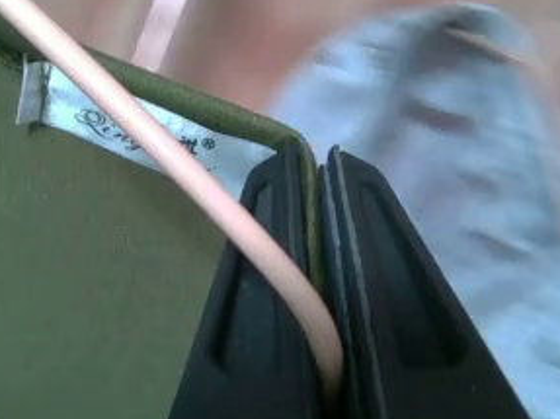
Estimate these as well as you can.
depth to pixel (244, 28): 65.6 centimeters
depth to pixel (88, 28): 72.5 centimeters
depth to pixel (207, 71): 69.3 centimeters
